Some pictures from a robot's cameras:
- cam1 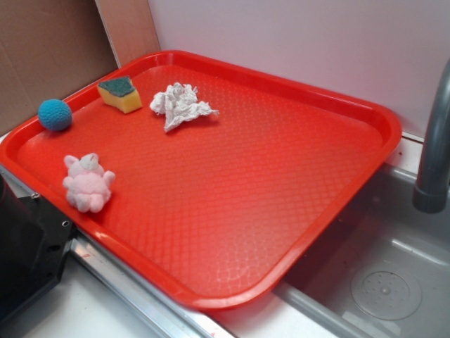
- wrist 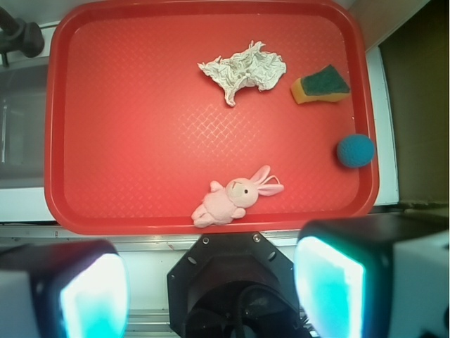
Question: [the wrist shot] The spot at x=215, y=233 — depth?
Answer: ~264 mm

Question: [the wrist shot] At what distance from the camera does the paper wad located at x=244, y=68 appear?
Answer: ~270 mm

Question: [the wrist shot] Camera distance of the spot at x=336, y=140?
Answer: ~291 mm

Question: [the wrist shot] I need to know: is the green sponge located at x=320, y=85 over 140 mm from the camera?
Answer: yes

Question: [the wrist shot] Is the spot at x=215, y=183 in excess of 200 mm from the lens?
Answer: yes

